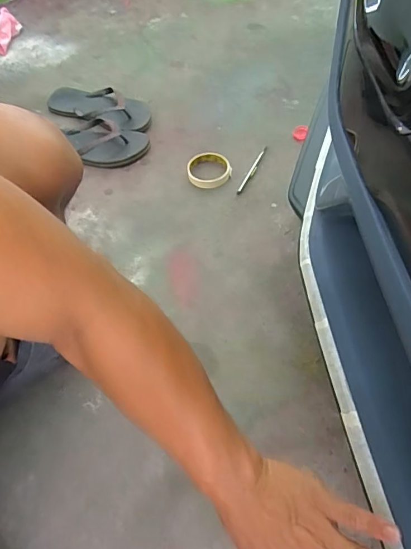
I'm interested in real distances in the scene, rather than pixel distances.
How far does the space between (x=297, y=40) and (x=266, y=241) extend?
1.954 feet

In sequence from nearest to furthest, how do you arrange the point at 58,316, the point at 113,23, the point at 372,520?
the point at 58,316 → the point at 372,520 → the point at 113,23

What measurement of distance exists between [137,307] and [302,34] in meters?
0.997

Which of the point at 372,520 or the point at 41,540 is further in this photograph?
the point at 41,540

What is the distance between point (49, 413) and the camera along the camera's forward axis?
64.0cm

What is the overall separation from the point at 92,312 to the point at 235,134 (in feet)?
2.408

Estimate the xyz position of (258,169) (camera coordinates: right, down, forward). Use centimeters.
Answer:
(10.6, -21.0, 86.0)

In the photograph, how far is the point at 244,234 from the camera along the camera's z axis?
0.787m

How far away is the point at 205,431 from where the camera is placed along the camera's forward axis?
35.5 centimetres

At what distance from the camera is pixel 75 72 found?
43.88 inches

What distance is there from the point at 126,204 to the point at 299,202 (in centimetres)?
40.0

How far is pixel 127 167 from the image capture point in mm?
897

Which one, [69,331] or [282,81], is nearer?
[69,331]

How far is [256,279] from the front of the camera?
2.404 feet

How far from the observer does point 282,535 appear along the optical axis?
0.363m

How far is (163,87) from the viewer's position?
42.72 inches

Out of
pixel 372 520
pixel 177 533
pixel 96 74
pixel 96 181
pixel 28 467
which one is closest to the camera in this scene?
pixel 372 520

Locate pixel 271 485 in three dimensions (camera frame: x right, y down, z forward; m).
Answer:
(0.058, 0.186, 0.381)

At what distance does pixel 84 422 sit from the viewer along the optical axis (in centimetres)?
62.6

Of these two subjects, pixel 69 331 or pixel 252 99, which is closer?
pixel 69 331

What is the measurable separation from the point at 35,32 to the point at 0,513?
125.6 centimetres

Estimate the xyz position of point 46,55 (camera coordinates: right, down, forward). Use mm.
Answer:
(-427, -585, 1156)

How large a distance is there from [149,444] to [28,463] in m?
0.176
